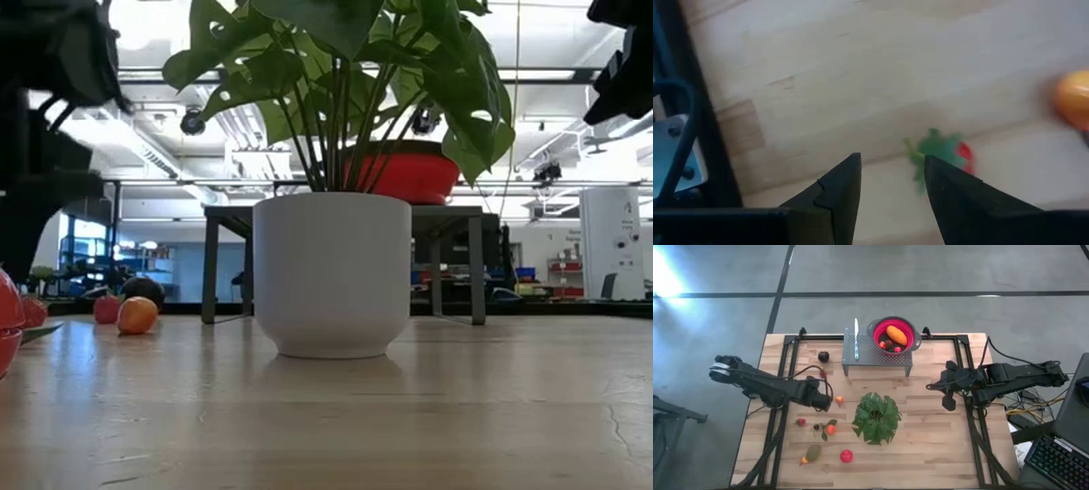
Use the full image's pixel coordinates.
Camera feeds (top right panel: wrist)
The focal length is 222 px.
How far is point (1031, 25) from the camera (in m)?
0.141
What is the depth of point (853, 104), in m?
0.157
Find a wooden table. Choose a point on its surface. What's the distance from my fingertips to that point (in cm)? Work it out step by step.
Where the fingertips would meet: at (893, 163), depth ≈ 11.0 cm
Wooden table: at (856, 81), depth ≈ 15.6 cm
Ahead = object depth - fingertip depth = 15.6 - 11.0 = 4.6 cm
Right of the fingertips ≈ -2.1 cm
Down from the fingertips ≈ -5.0 cm
Total distance = √(ahead² + right² + down²) = √(4.6² + (-2.1)² + (-5.0)²) = 7.1 cm
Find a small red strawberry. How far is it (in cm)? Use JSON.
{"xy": [949, 151], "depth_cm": 15.0}
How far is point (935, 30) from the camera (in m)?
0.148
